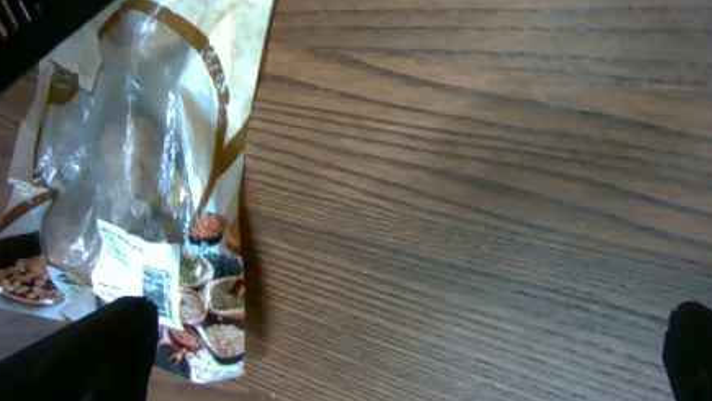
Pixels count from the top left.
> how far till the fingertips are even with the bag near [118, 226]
4.4in
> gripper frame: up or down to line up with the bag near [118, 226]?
down
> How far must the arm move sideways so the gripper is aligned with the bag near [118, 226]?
4.9in left
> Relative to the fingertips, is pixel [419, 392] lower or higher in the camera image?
lower
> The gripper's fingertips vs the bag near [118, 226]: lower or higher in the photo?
lower
